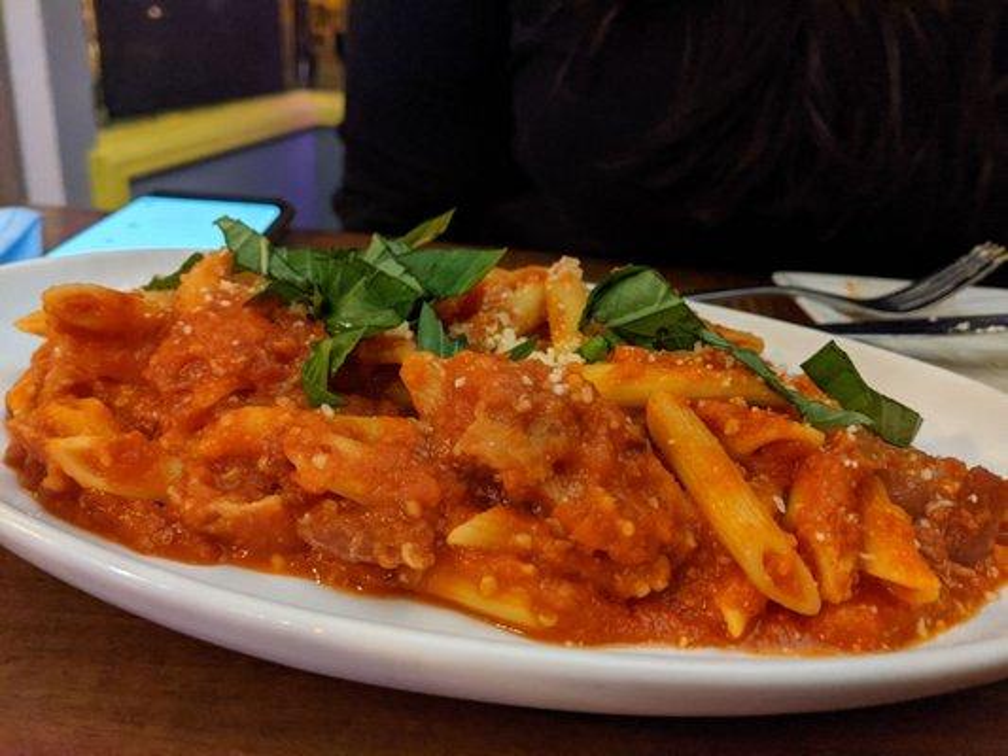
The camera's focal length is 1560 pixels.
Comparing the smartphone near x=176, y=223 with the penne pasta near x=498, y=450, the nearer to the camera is the penne pasta.
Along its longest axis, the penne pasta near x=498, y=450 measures 22 centimetres.
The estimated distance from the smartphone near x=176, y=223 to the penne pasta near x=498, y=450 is 31 centimetres.
